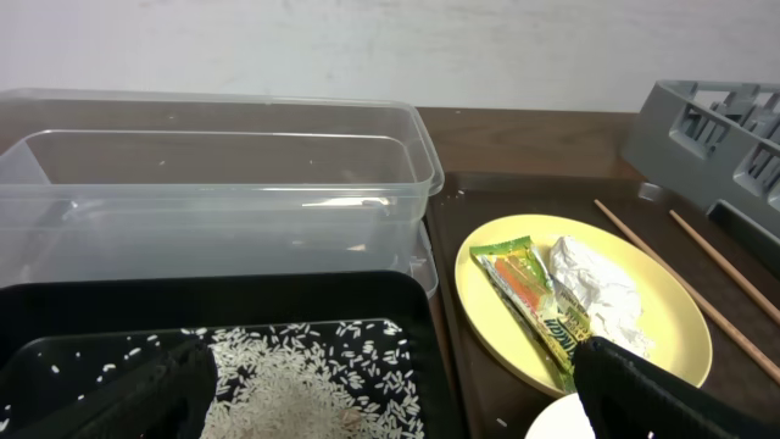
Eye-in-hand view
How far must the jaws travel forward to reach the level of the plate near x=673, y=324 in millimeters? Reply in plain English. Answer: 164 mm.
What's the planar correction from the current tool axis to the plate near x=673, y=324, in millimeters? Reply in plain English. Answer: It's 215 mm to the right and 131 mm down.
